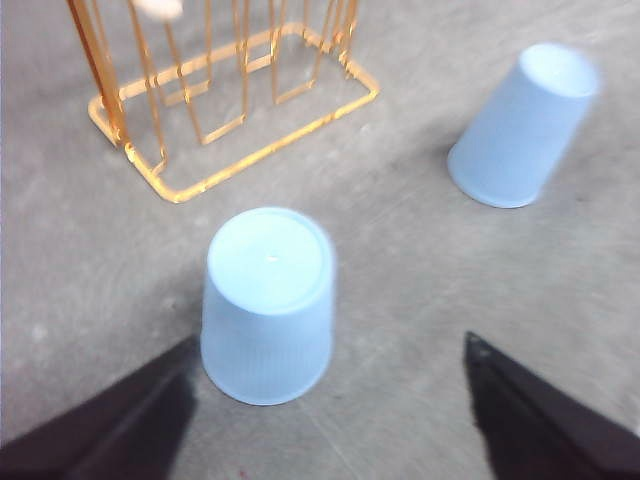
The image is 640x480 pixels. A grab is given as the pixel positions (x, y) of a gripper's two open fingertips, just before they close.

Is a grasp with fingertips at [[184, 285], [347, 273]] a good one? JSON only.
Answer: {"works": true}

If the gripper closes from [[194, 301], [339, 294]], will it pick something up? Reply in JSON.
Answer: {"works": true}

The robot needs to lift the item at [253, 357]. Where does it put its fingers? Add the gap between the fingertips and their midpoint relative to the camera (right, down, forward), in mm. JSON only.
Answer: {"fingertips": [[189, 294], [345, 300]], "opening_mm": 78, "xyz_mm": [-32, 29, 230]}

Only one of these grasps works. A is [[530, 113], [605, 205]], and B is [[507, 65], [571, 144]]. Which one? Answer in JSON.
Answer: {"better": "B", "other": "finger_hits_object"}

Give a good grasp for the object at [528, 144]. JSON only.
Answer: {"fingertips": [[483, 81], [590, 136]]}

